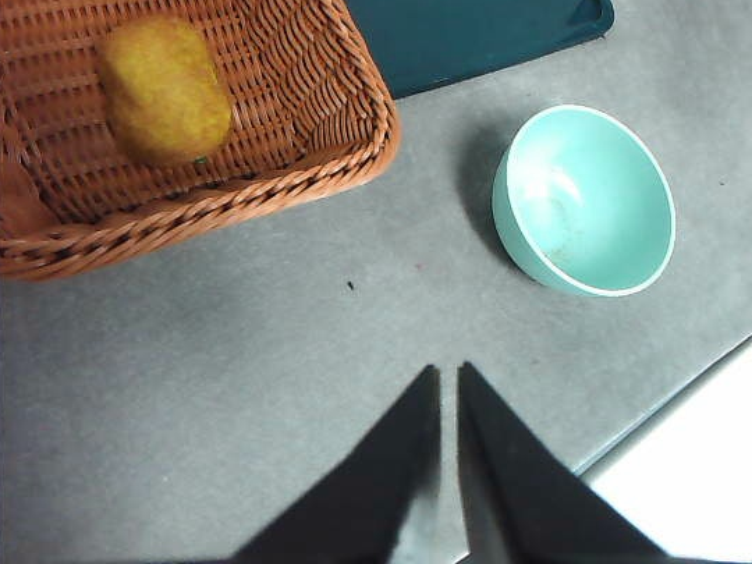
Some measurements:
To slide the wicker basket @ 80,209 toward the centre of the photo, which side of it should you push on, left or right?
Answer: left
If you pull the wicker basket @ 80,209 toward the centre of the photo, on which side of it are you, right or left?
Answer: right
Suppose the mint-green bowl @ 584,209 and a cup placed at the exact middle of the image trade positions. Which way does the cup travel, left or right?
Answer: right
